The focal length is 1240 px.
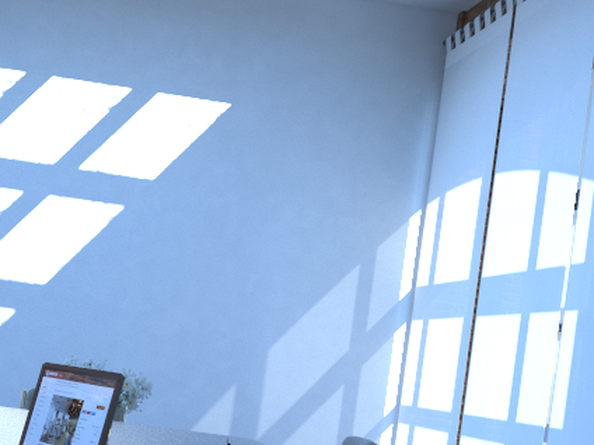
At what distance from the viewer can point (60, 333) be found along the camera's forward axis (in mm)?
8773

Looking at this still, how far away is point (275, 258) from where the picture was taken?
9.17m

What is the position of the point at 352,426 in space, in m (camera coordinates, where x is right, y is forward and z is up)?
(0.41, 9.19, -1.50)

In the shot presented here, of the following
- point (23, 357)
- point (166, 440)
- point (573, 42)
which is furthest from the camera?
point (23, 357)

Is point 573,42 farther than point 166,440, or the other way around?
point 573,42

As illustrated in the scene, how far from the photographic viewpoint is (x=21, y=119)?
29.1ft

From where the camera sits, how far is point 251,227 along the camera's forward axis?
916cm

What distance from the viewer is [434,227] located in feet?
29.8

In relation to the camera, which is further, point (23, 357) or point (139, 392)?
point (23, 357)

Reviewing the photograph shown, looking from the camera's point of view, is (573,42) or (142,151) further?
(142,151)

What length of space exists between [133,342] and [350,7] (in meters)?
2.95

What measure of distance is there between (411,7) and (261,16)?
3.71 feet

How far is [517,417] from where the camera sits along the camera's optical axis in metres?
7.12

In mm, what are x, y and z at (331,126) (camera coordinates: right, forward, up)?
(241, 9369, 698)

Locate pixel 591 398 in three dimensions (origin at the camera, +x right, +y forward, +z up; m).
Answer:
(1.45, 6.30, -0.87)

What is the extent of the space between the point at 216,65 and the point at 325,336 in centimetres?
214

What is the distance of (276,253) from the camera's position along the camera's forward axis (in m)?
9.18

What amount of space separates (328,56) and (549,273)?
9.93 ft

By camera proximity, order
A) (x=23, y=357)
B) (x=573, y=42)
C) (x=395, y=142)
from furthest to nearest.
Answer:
(x=395, y=142) > (x=23, y=357) > (x=573, y=42)

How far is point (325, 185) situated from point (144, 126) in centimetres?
140

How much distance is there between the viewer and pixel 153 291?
895 cm

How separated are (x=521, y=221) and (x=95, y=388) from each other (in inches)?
199

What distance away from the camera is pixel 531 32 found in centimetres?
795
